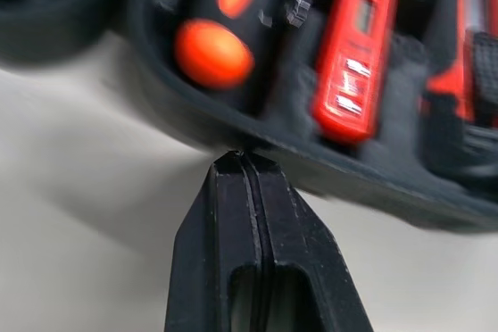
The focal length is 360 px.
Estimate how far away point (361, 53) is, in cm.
10.5
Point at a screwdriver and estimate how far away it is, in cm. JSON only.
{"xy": [352, 57], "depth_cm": 10.3}
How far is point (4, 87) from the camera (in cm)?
10.3
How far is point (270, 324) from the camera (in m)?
0.064
